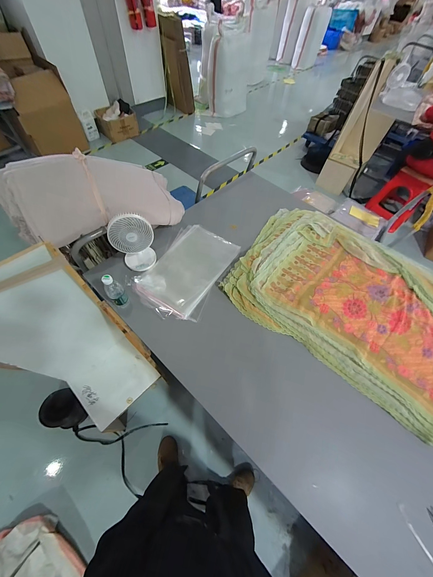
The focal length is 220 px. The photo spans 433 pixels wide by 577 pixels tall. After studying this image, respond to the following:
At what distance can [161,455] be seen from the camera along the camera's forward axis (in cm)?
117.6

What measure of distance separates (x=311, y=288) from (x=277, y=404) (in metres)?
0.482

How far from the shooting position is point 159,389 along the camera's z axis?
52.55 inches

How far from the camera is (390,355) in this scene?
2.621ft

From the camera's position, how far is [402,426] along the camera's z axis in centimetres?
71.7

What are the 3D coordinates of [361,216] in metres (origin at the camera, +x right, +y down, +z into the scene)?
(0.964, -0.480, 1.437)

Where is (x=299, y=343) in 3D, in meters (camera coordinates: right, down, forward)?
(0.328, 0.216, 0.850)

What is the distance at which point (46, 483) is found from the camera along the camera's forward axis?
1.078m

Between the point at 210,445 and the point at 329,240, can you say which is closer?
the point at 329,240

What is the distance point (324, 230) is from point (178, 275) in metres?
0.758

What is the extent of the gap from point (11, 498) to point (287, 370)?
55.94 inches

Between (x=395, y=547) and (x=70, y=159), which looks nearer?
(x=395, y=547)

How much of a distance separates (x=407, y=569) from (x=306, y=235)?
1.125 m

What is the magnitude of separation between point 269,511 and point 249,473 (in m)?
0.198

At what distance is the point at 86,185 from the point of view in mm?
813

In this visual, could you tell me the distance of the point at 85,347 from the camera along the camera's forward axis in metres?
1.034

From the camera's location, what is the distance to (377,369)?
0.771 metres

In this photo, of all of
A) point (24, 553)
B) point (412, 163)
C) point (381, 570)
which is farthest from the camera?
point (412, 163)

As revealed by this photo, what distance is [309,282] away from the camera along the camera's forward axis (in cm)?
93.7

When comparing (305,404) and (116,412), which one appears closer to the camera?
(305,404)

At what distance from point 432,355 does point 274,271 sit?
66.2 centimetres

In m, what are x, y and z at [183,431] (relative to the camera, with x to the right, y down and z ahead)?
(-0.191, 0.831, 1.252)

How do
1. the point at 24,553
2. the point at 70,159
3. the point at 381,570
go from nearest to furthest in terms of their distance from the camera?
the point at 381,570 < the point at 70,159 < the point at 24,553
